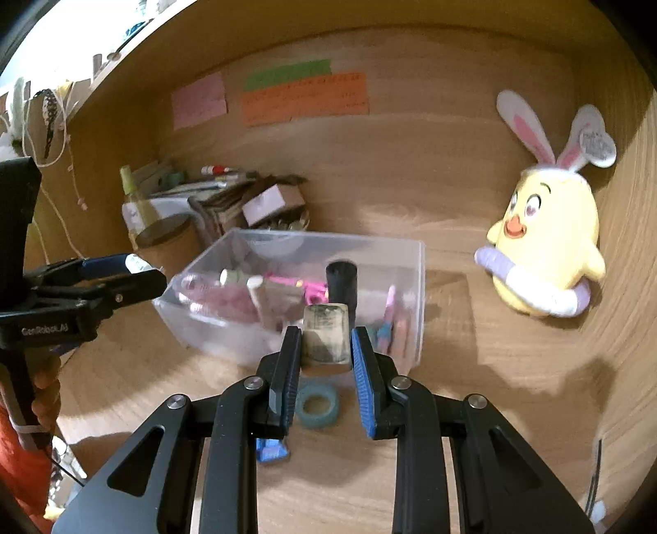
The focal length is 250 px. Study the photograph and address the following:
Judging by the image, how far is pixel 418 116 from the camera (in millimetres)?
275

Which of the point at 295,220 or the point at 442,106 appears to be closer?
the point at 442,106

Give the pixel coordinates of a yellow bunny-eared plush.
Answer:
[546, 263]

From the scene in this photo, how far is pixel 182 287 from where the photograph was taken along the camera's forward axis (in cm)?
21.1

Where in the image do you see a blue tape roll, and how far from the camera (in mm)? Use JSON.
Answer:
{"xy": [317, 405], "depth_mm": 203}

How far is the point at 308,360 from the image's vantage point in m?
0.113

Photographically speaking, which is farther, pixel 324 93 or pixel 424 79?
pixel 324 93

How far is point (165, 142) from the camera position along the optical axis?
0.418m

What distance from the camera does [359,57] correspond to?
9.80 inches

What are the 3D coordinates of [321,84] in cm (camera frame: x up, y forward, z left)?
(26.7, 28.8, 0.3)

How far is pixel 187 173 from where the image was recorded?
0.449 metres

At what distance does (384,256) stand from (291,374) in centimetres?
22.5

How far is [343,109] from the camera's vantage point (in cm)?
30.3

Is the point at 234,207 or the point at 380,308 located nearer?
the point at 380,308

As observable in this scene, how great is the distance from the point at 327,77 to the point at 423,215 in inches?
9.84

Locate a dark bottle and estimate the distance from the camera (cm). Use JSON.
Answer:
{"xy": [342, 281], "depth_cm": 20.3}

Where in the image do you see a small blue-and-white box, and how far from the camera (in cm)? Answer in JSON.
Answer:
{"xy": [271, 452], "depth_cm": 16.1}

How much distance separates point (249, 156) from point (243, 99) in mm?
104

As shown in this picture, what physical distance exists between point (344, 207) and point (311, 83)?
0.204 meters

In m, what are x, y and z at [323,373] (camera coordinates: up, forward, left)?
(-0.048, 0.116, 0.000)

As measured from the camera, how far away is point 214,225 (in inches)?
14.11
